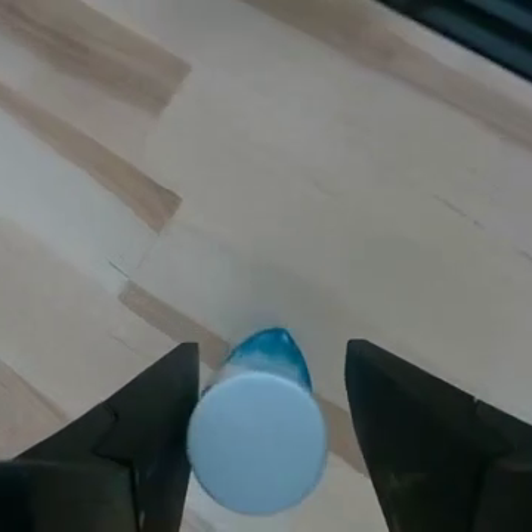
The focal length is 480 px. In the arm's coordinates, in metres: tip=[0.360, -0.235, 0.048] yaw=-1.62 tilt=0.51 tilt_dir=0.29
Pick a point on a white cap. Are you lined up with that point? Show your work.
White cap: at (257, 426)
Spot straight below the gripper: (277, 353)
Error right in the picture ≈ 0.000 m
Error up in the picture ≈ -0.010 m
Picture right, in the arm's axes = (cos(yaw), sin(yaw)) = (cos(-1.62), sin(-1.62)) = (-0.049, -0.999)
Picture up, in the arm's axes = (-sin(yaw), cos(yaw)) = (0.999, -0.049)
Move = error right × picture right + error up × picture up = 0.000 × (-0.049, -0.999) + (-0.010) × (0.999, -0.049) = (-0.010, 0.000) m
New position = tip + move = (0.360, -0.235) + (-0.010, 0.000) = (0.350, -0.235) m
Distance to move = √((-0.010)² + 0.000²) = 0.010 m
Lined up (within 0.02 m)? 0.010 < 0.02, so yes
